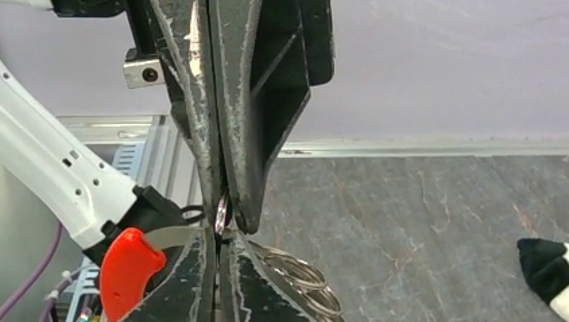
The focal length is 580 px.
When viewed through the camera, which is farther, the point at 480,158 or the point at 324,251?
the point at 480,158

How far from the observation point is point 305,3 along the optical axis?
197mm

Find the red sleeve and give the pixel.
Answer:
(127,272)

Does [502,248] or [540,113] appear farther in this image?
[540,113]

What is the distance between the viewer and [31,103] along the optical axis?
18.66 inches

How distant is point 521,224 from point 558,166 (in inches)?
4.60

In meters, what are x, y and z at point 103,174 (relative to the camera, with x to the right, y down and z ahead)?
(-0.159, 0.012, 0.495)

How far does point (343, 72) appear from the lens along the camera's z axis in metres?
0.778

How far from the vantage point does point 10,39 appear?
0.746 meters

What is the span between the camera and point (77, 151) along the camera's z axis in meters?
0.487

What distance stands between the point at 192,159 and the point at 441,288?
348mm

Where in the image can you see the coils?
(306, 284)

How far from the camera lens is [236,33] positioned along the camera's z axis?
15.7 centimetres

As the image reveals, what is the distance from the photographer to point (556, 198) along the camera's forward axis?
2.344 ft

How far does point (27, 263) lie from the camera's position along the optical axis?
2.096 ft

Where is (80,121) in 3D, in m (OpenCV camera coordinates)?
(-0.299, -0.057, 0.827)

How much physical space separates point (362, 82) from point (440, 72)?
99 millimetres

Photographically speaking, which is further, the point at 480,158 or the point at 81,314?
the point at 480,158

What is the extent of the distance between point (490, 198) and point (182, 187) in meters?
0.371
